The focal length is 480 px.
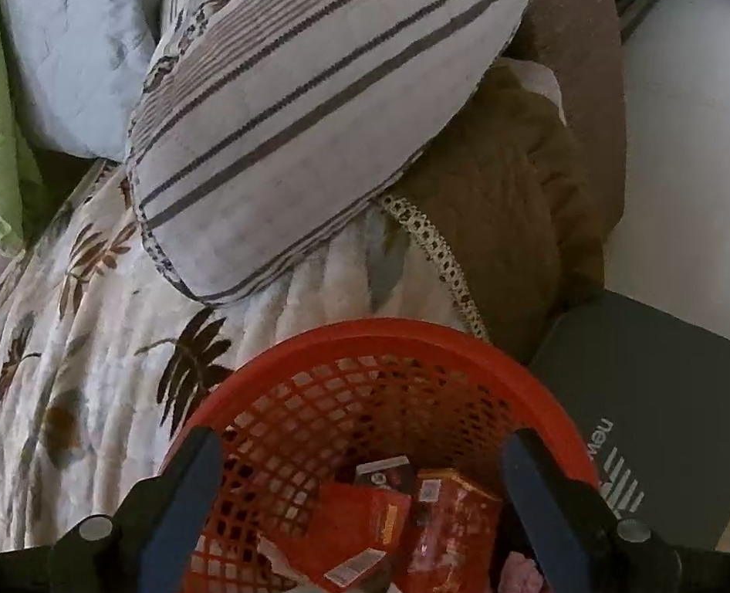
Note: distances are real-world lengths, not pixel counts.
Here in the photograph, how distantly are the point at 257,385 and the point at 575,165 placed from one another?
0.862 ft

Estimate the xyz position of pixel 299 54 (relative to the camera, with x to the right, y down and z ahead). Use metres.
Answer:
(-0.028, -0.103, 0.181)

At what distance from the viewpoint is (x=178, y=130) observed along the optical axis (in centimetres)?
19.4

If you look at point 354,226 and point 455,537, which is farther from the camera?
point 354,226

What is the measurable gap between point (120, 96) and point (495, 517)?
1.931 ft

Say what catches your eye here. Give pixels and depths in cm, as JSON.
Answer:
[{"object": "small pink scrap", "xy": [518, 580], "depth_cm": 21.6}]

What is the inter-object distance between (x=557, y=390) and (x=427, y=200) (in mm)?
179

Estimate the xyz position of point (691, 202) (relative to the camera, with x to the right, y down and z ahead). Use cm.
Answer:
(57.1, -16.7, 67.5)

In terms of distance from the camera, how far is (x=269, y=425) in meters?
0.238

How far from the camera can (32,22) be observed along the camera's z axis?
1.371 feet

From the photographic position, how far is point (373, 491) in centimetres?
23.6

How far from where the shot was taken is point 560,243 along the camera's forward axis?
1.107 ft

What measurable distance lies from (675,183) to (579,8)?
0.517 m

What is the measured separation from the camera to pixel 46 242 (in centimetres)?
52.9

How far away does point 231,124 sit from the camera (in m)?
0.194

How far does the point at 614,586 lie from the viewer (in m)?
0.060

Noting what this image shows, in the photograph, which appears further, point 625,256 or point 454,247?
point 625,256

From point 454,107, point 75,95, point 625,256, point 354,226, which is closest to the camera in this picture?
point 454,107
